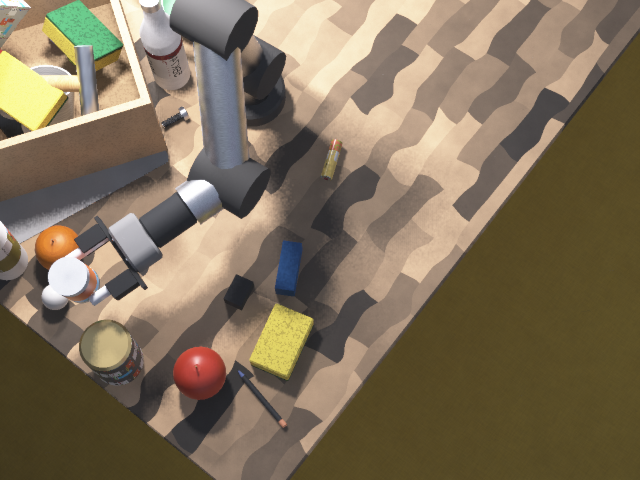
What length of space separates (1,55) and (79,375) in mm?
996

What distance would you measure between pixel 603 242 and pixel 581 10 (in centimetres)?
83.1

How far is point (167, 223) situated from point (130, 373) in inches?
9.33

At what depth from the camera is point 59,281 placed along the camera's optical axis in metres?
1.446

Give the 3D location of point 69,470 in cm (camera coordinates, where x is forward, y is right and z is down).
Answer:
(234.9, -54.3, 50.0)

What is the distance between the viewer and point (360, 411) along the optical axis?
7.815 ft

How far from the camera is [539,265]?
2486mm

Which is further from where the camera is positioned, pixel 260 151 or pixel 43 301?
pixel 260 151

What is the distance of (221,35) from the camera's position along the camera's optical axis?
1398mm

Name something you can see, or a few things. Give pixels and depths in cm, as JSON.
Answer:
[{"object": "can", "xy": [111, 352], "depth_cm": 150.9}, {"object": "sponge", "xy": [80, 32], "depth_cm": 167.6}]

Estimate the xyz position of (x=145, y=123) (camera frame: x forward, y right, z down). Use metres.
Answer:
(1.620, -0.261, -0.174)

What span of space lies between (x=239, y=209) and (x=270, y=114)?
27.3 centimetres

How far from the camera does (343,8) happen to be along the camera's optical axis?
1808 mm

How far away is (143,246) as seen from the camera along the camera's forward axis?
4.889 feet

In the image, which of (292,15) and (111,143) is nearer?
(111,143)

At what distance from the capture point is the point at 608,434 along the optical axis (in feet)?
7.738

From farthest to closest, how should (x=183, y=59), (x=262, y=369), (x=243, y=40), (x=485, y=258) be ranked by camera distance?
1. (x=485, y=258)
2. (x=183, y=59)
3. (x=262, y=369)
4. (x=243, y=40)

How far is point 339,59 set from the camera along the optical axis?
1.777m
